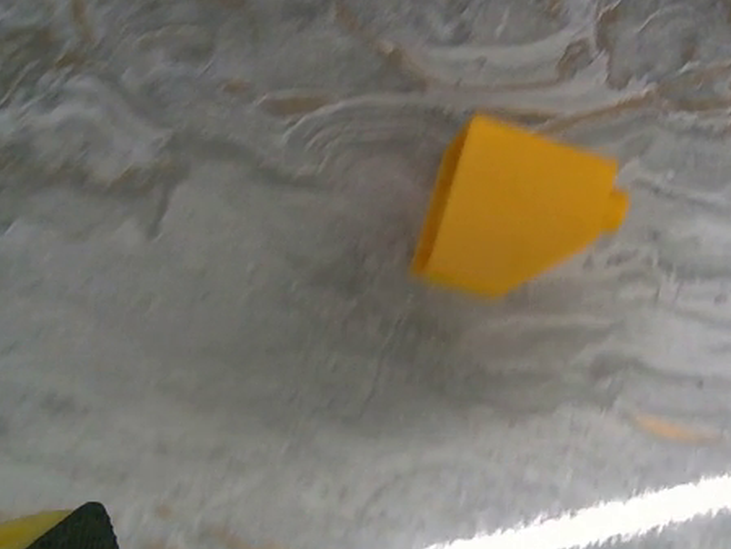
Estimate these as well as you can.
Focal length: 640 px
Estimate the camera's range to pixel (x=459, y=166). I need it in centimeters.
12 cm
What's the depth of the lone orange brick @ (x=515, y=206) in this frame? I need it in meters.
0.12 m
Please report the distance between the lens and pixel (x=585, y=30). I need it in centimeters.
15 cm
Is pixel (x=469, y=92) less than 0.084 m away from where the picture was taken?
No
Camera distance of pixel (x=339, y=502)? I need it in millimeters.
147 mm
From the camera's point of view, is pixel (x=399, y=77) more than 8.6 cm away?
Yes
